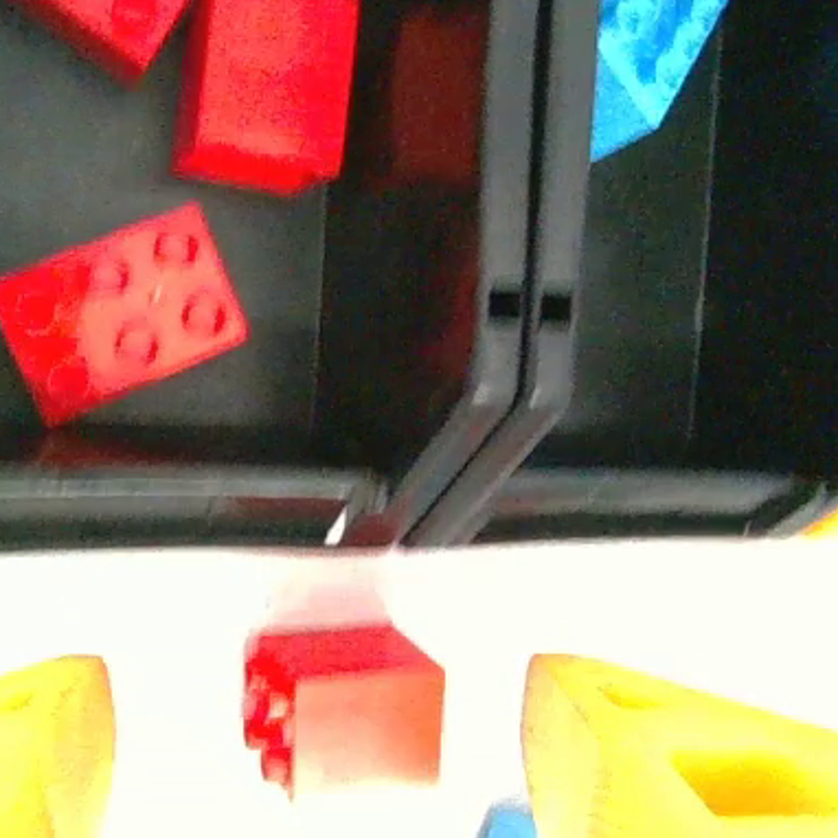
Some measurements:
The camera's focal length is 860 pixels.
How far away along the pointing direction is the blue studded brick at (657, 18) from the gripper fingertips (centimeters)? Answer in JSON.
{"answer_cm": 16}
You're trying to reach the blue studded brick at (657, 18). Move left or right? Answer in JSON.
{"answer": "right"}
